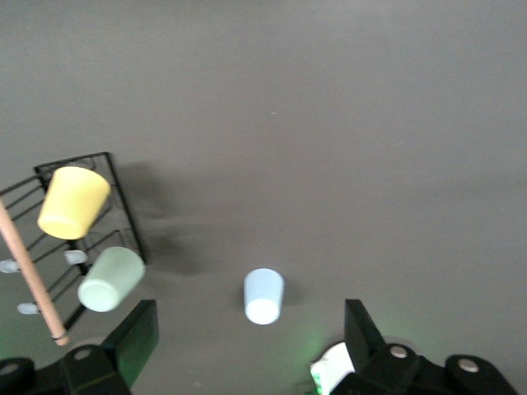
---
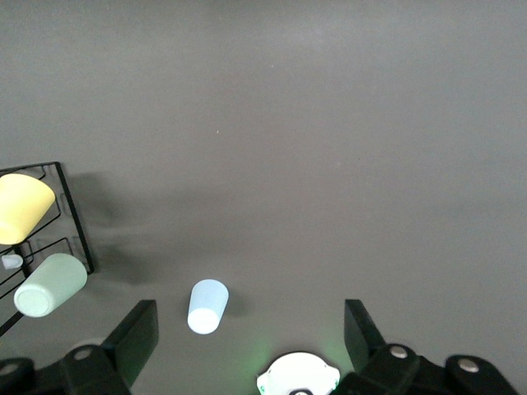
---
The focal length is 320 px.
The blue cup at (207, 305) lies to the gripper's left.
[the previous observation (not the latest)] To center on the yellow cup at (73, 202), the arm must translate left.
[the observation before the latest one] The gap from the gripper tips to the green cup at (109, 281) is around 0.381 m.
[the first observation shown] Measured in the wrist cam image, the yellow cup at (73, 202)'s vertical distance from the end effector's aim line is 0.025 m up.
